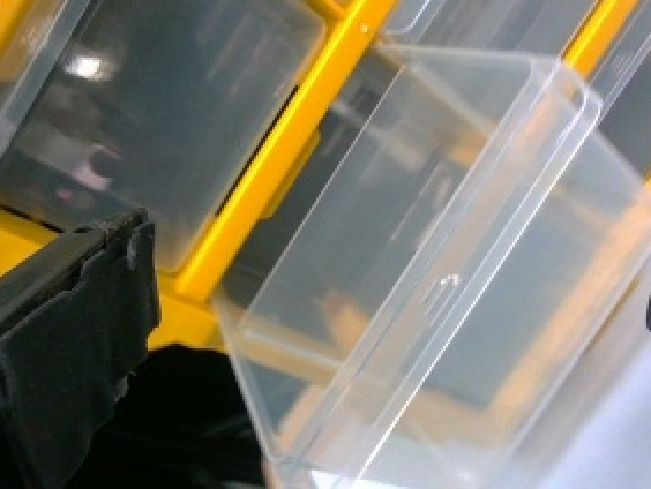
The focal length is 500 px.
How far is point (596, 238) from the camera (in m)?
0.161
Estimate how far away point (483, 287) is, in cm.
11.2
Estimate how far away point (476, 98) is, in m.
0.158
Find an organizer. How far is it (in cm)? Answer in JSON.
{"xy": [407, 333], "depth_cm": 11.4}
